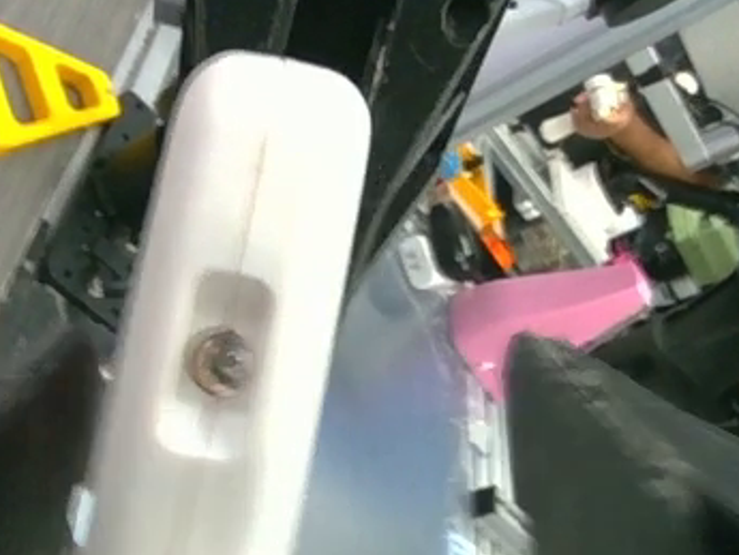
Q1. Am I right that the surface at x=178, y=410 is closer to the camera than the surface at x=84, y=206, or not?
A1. Yes

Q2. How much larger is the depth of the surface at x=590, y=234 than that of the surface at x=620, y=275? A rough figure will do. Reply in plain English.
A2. Estimated 24 inches.

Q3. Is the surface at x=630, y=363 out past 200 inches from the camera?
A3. No

